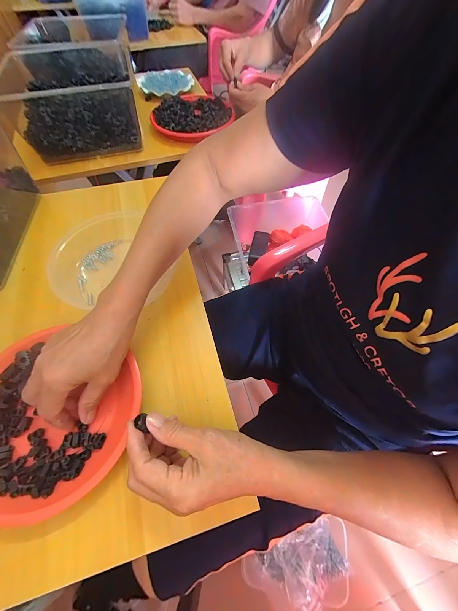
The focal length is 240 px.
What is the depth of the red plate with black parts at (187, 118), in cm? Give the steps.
Opposite edges: (150, 113), (235, 118)
Actual span: about 25.1 cm
Apparent span = sqrt((235 - 150)^2 + (118 - 113)^2) = 85 px
Depth = focal length * actual span / apparent span = 240 * 25.1 / 85 = 70.9 cm
